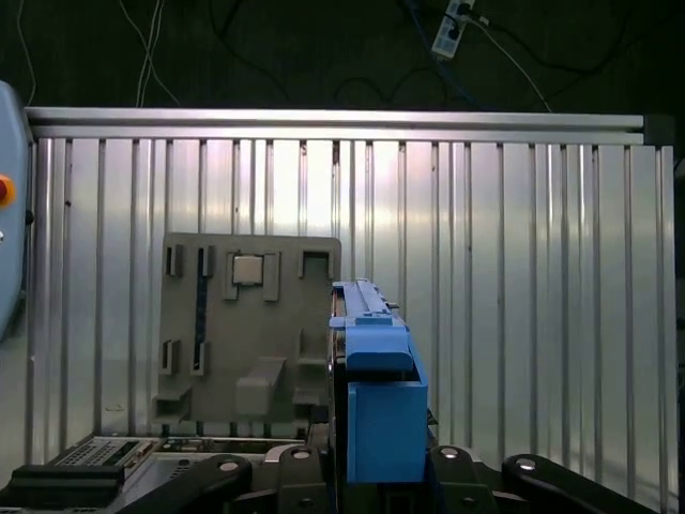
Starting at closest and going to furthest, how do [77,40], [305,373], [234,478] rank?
[234,478] < [305,373] < [77,40]

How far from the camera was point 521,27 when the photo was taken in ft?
4.535

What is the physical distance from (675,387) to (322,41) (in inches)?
50.89

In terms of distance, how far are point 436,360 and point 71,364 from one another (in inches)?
17.04

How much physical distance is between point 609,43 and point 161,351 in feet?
5.417

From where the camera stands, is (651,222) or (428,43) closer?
(651,222)

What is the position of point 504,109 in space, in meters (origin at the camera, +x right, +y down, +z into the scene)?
(0.536, -0.496, 1.375)

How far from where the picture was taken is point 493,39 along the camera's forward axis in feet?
4.519

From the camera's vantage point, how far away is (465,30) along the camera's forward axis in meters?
1.374

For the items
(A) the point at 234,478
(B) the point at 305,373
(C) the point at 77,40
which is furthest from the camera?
(C) the point at 77,40

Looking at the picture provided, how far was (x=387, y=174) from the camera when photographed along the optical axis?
20.24 inches

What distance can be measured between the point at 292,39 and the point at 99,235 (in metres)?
1.100

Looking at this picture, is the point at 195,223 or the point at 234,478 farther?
the point at 195,223

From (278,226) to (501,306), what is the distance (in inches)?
11.24

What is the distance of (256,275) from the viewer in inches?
19.24

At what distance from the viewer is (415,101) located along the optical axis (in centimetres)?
136.4

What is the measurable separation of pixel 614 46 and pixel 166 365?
1.661 m

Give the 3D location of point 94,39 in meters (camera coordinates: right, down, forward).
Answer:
(-0.785, -0.713, 1.343)

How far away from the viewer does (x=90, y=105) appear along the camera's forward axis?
133.6 centimetres

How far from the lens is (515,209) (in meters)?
0.517

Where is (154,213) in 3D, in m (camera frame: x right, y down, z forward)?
(-0.221, -0.058, 0.505)

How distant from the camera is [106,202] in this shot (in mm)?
504

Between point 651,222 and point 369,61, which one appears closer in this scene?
point 651,222
